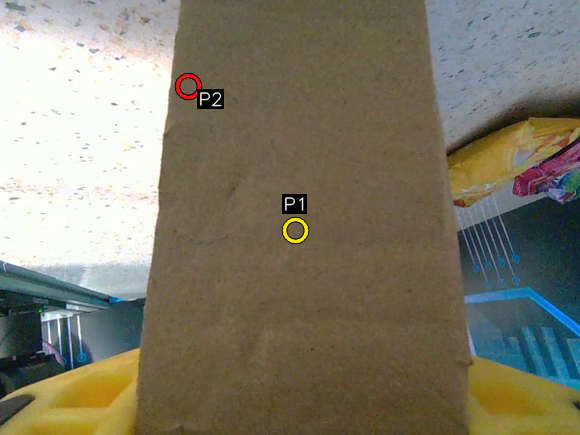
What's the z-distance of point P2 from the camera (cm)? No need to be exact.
6

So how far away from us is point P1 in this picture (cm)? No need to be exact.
6

